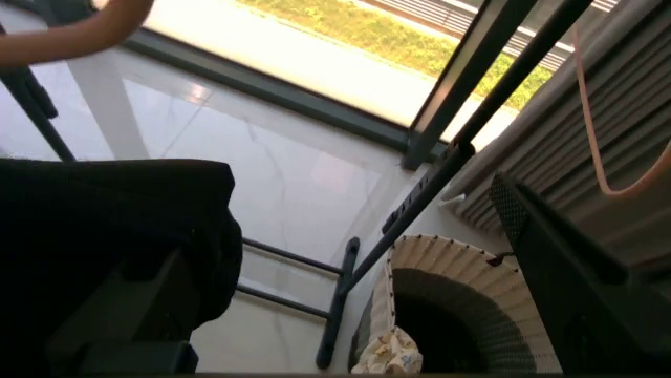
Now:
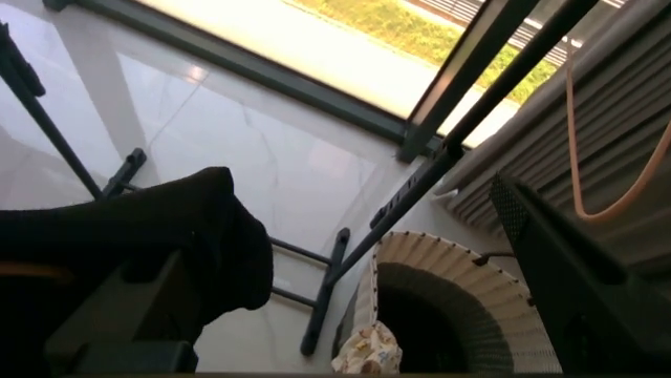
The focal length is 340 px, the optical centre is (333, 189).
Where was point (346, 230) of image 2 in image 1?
[356, 239]
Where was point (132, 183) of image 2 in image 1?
hidden
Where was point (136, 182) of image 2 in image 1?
hidden
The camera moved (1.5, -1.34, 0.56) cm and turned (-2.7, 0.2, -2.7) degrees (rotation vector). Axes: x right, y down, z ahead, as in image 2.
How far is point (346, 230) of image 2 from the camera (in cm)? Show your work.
Same point in image 1: (356, 239)
Lens distortion: small
Without the rotation = (356, 239) rotated by (2.7, -0.2, 2.7) degrees = (353, 224)
Parallax in x = 353 - 346 = 7 px, too small to triangulate
Estimated depth ≈ 79.8 cm
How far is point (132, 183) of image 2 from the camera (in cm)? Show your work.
Same point in image 1: hidden, so can't triangulate
Estimated depth ≈ 76.4 cm
